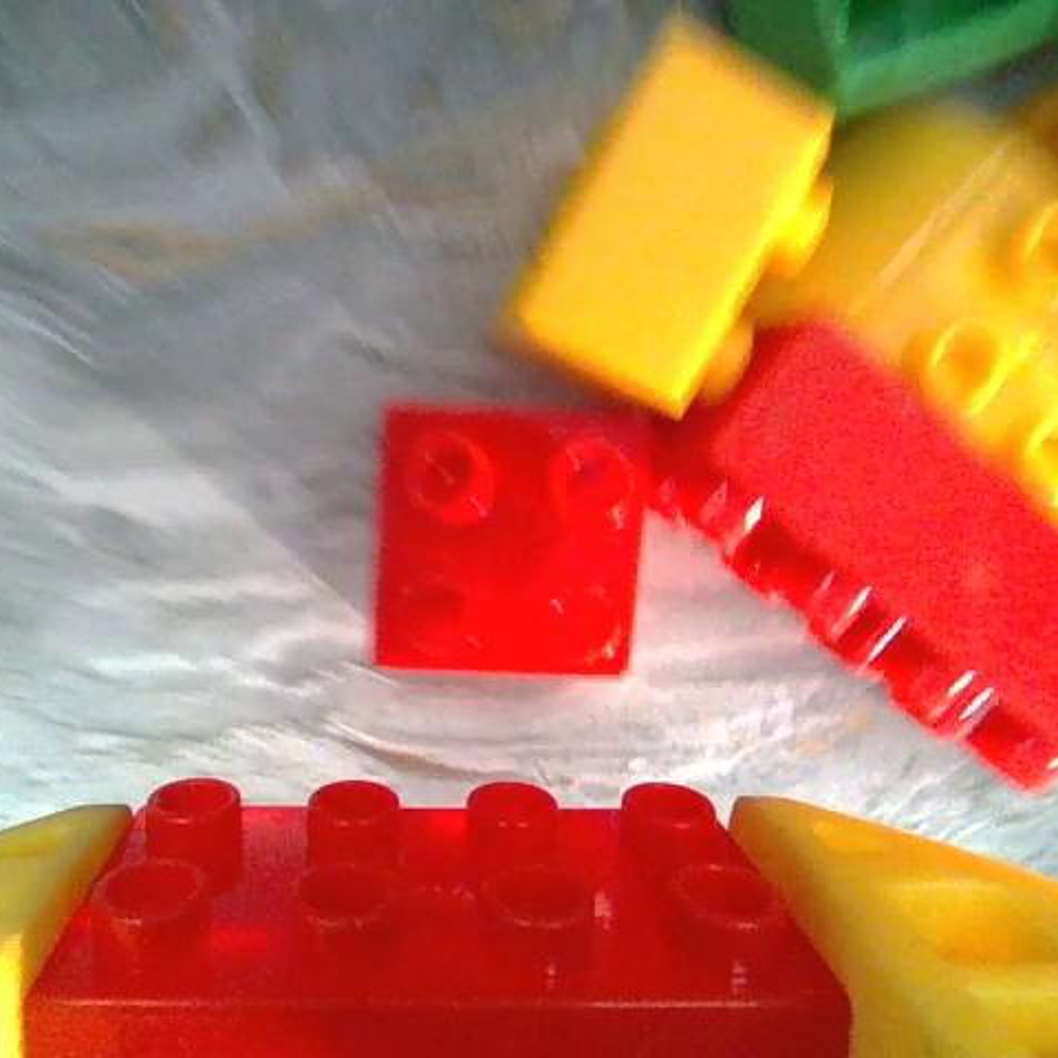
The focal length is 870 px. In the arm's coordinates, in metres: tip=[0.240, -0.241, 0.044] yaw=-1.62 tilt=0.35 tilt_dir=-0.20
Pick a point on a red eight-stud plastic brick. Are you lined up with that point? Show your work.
Red eight-stud plastic brick: pixel (452, 1001)
Spot straight below the gripper: (430, 855)
Gap right in the image: about 0.000 m
Gap up in the image: about 0.005 m, after correcting for the viewing angle (in raw pixels, the point is below the landing spot)
Image right, in the arm's axes = (cos(yaw), sin(yaw)) = (cos(-1.62), sin(-1.62)) = (-0.049, -0.999)
Image up, in the arm's axes = (-sin(yaw), cos(yaw)) = (0.999, -0.049)
Move = gap right * image right + gap up * image up = 0.000 * (-0.049, -0.999) + 0.005 * (0.999, -0.049) = (0.005, 0.000) m
New position = tip + move = (0.240, -0.241) + (0.005, 0.000) = (0.245, -0.241) m
Distance to move = sqrt(0.005^2 + 0.000^2) = 0.005 m
Lined up (within 0.02 m)? 0.005 < 0.02, so yes
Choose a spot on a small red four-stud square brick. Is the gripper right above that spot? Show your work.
Small red four-stud square brick: pixel (505, 541)
Spot straight below the gripper: (430, 855)
Gap right in the image: about 0.008 m
Gap up in the image: about 0.033 m
Image right, in the arm's axes = (cos(yaw), sin(yaw)) = (cos(-1.62), sin(-1.62)) = (-0.049, -0.999)
Image up, in the arm's axes = (-sin(yaw), cos(yaw)) = (0.999, -0.049)
Move = gap right * image right + gap up * image up = 0.008 * (-0.049, -0.999) + 0.033 * (0.999, -0.049) = (0.033, -0.010) m
New position = tip + move = (0.240, -0.241) + (0.033, -0.010) = (0.273, -0.251) m
Distance to move = sqrt(0.033^2 + (-0.010)^2) = 0.034 m
Lined up (within 0.02 m)? 0.034 >= 0.02, so no
